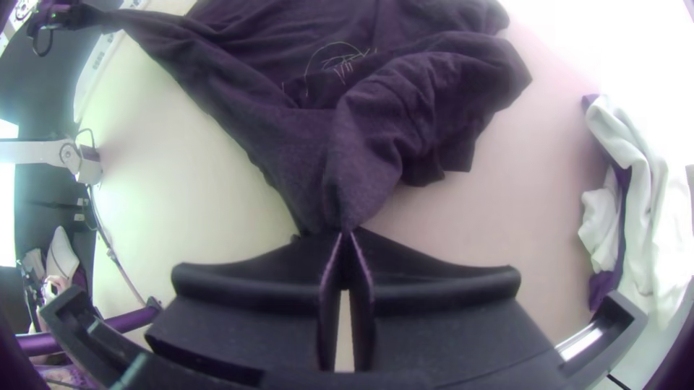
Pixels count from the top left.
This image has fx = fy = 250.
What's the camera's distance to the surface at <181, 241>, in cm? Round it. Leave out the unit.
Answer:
27
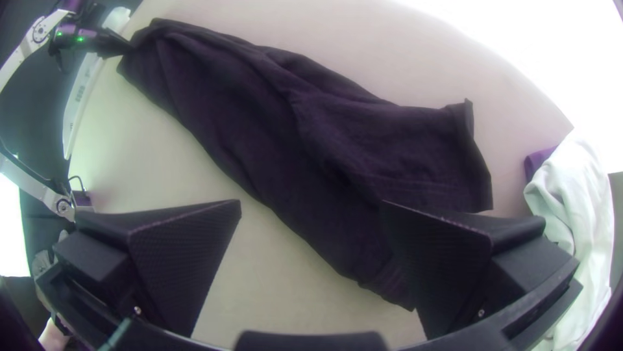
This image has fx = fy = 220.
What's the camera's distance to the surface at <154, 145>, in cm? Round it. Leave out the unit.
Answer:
30
